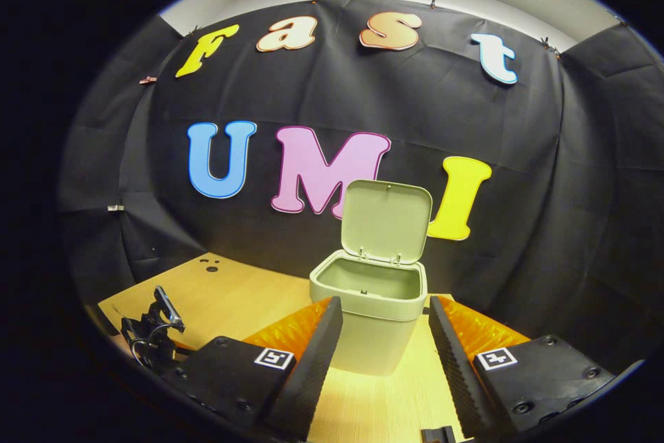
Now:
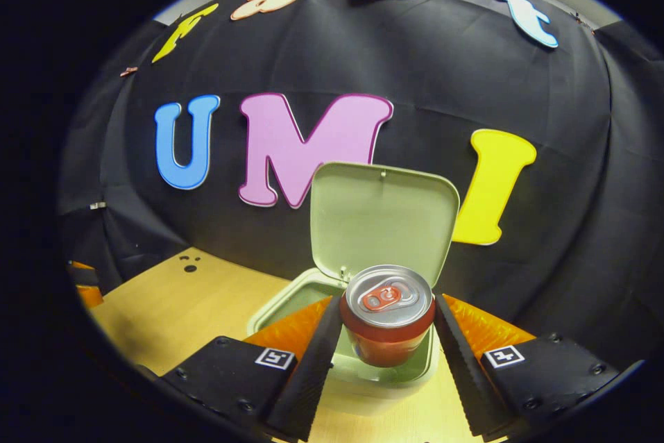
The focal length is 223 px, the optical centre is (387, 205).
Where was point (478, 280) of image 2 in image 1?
[459, 269]
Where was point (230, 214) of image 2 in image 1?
[256, 220]
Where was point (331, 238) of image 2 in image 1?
[354, 228]
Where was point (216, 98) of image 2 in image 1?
[253, 125]
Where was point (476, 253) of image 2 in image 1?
[453, 247]
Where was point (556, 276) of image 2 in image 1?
[522, 265]
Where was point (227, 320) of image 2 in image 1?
[253, 307]
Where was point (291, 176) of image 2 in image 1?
[316, 190]
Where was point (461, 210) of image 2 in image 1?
[437, 214]
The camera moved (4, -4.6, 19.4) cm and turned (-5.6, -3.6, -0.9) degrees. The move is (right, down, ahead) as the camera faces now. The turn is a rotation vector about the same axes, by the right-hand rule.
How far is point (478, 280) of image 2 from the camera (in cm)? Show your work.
Same point in image 1: (459, 269)
Lens distortion: too large to triangulate
Estimated depth ≈ 55.9 cm
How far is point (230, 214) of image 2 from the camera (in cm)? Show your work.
Same point in image 1: (256, 220)
Lens distortion: too large to triangulate
Estimated depth ≈ 51.1 cm
